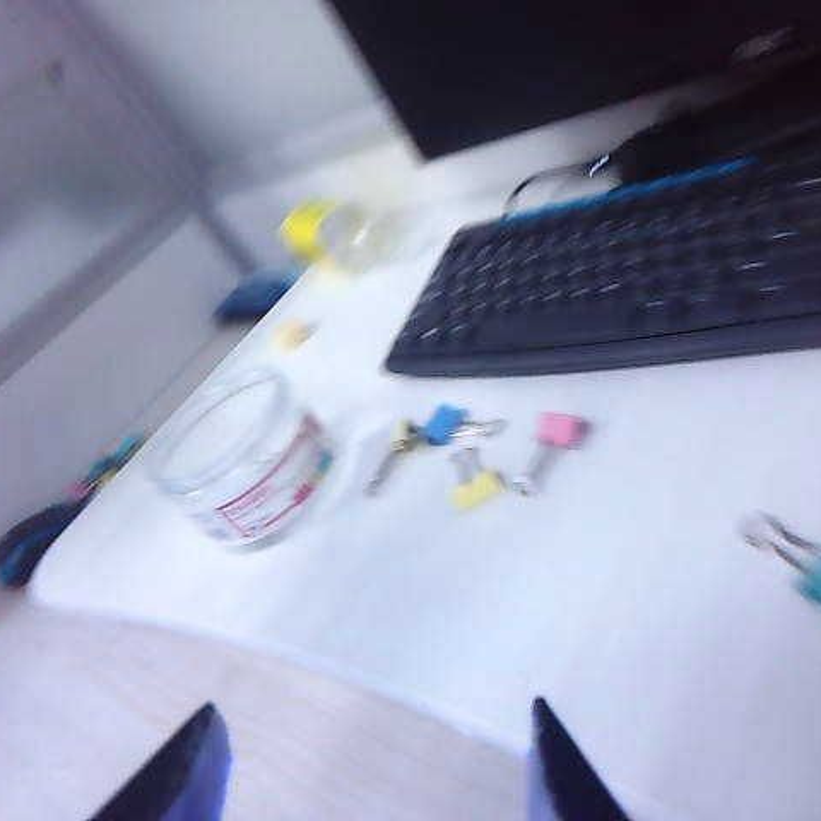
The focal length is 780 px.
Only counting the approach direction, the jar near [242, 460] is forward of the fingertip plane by 0.293m.
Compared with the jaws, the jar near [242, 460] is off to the left.
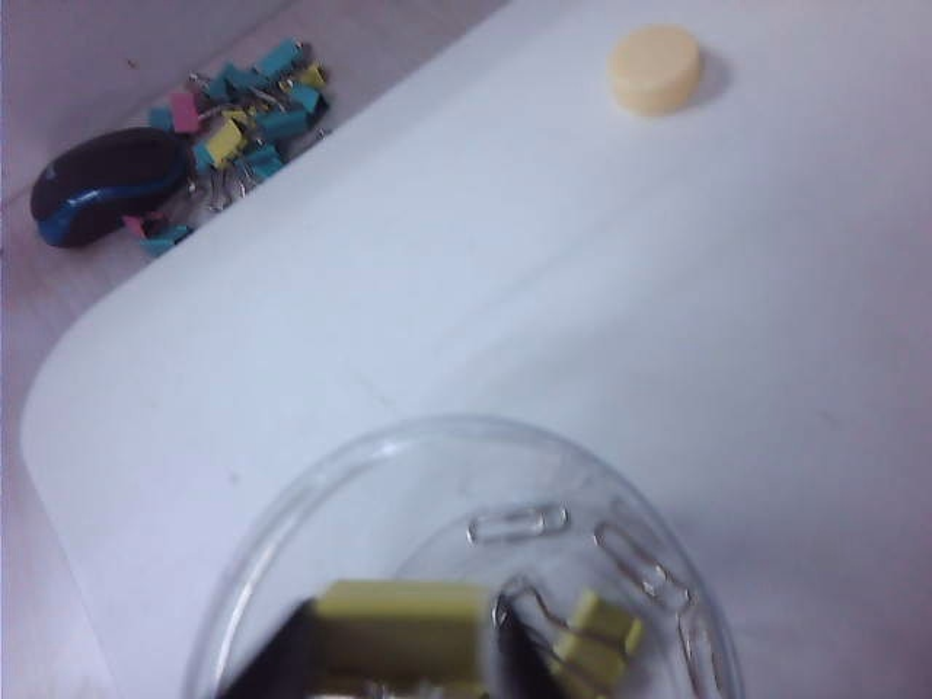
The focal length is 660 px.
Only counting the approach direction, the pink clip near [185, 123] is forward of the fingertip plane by 0.359m.
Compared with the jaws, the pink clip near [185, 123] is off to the left.
